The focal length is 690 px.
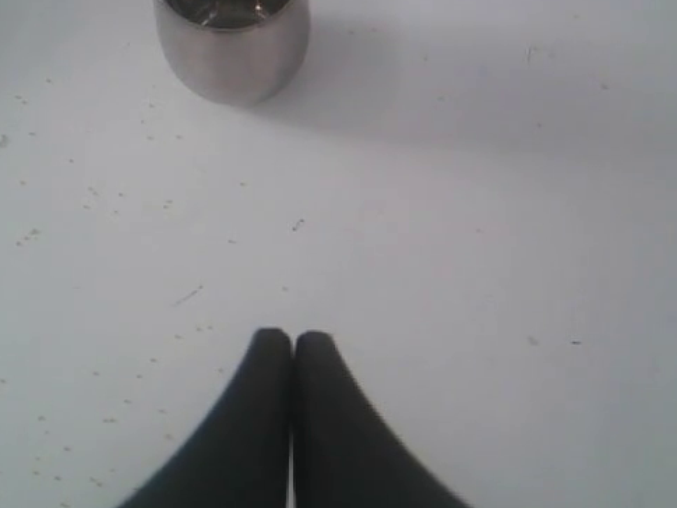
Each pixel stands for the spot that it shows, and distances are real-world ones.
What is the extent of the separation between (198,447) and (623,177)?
33.2 centimetres

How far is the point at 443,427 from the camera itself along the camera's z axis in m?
0.320

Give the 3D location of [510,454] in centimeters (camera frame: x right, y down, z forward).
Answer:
(7.6, 8.9, 31.9)

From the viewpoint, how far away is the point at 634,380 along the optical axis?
0.332 metres

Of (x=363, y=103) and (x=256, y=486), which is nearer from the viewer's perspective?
(x=256, y=486)

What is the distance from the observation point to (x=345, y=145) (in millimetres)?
360

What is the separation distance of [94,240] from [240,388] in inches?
10.38

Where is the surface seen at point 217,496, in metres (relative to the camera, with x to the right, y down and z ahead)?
(-0.012, 0.025, 0.071)

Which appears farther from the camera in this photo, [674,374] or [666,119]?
[666,119]

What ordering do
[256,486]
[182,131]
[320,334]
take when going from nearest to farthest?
[256,486]
[320,334]
[182,131]

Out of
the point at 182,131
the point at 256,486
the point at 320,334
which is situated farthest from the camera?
the point at 182,131

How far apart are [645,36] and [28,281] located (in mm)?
353

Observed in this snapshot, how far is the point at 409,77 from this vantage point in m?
0.375

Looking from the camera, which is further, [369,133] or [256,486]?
[369,133]

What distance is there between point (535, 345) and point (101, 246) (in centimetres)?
21.5

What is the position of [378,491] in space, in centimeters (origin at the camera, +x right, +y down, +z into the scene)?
(0.4, 2.5, 7.5)

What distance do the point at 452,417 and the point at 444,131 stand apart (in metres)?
0.146

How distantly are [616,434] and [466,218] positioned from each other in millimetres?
118

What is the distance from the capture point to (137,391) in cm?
31.5

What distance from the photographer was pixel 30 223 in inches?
13.24

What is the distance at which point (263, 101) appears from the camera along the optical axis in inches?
14.18

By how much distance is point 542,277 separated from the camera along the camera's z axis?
1.131ft

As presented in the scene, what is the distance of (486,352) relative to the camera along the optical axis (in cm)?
33.2
